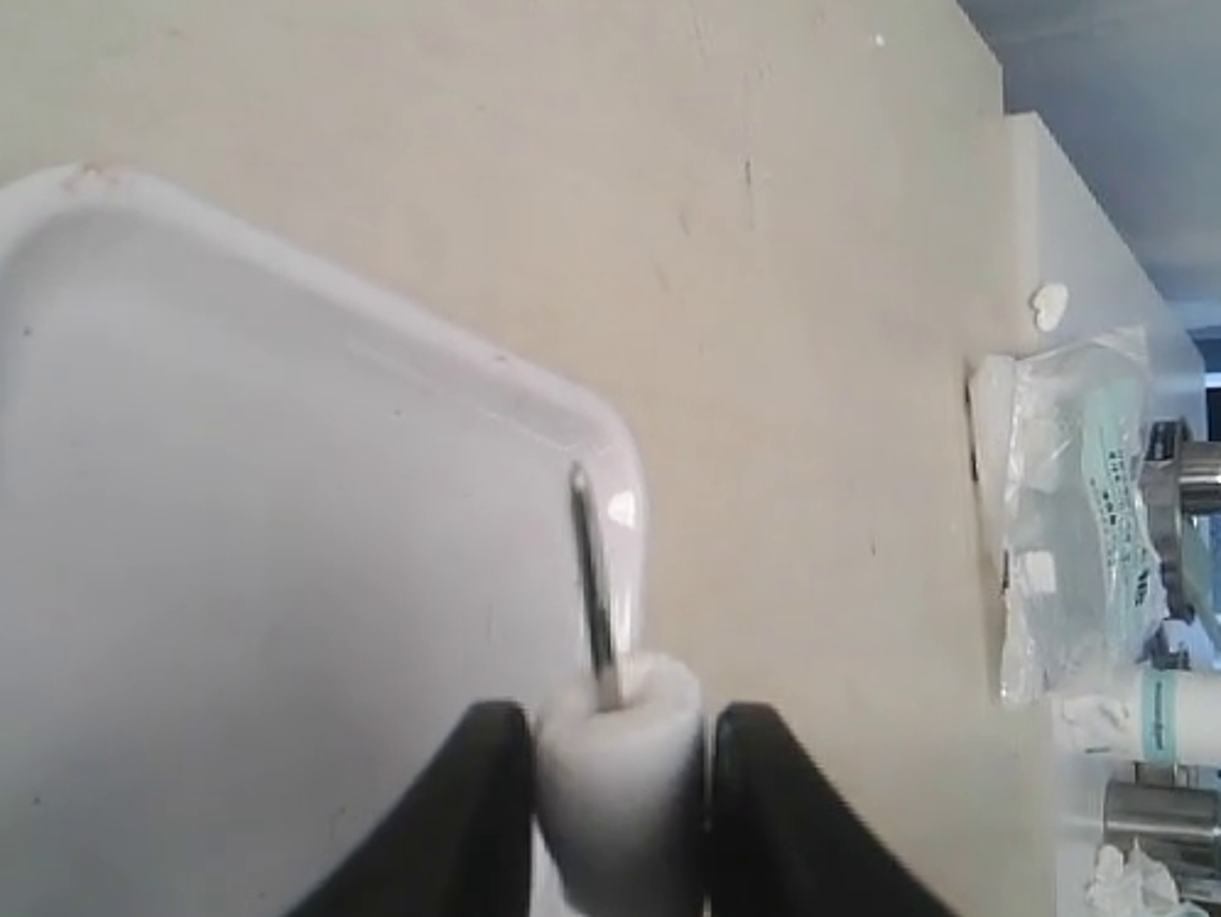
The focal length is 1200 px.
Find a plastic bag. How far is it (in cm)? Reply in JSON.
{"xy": [1084, 574], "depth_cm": 74.6}
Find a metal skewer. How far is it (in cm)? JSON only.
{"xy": [587, 530], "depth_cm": 29.9}
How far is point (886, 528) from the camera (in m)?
0.541
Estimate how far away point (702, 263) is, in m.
0.390
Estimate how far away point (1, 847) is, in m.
0.170
